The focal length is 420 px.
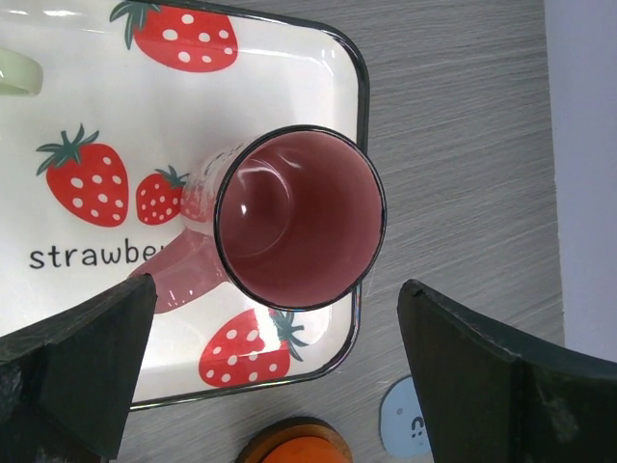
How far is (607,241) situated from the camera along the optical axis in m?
0.431

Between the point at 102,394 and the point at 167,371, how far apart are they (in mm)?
199

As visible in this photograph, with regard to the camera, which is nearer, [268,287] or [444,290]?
[268,287]

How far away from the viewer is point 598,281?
0.449 m

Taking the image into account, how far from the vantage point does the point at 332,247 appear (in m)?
0.251

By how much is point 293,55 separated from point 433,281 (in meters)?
0.231

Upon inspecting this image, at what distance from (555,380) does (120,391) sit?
10.7cm

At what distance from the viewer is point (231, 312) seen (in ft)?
1.005

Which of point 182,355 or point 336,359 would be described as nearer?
point 182,355

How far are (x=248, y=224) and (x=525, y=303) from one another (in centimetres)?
31.9

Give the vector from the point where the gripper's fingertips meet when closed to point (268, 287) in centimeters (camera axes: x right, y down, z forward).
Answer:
(-0.9, 1.0, 7.1)

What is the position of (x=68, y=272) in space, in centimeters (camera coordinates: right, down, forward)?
(-15.3, 2.6, 25.6)

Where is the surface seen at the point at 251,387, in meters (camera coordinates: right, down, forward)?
(-0.043, 0.116, 0.306)

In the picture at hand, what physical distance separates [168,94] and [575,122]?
389 mm

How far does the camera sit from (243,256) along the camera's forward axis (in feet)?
0.996

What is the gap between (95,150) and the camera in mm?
255

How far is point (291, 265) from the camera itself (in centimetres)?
26.9

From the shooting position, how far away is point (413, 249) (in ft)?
1.234

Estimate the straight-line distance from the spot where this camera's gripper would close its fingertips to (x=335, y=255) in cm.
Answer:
9.8

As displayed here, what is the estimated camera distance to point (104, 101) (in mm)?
254

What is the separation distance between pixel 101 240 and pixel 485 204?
33.7 cm

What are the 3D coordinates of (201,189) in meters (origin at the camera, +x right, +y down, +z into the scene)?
(-0.059, -0.023, 0.228)

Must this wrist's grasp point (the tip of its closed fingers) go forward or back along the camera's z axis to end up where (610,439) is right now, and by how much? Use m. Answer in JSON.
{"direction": "back", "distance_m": 0.090}

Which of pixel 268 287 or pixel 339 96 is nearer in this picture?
pixel 268 287

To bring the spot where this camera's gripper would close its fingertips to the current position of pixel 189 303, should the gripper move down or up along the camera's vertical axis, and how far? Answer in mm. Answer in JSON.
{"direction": "down", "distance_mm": 31}

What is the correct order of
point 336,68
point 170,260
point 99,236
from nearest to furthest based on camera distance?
point 99,236 < point 170,260 < point 336,68

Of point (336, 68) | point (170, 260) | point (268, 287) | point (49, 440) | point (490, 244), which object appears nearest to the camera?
point (49, 440)
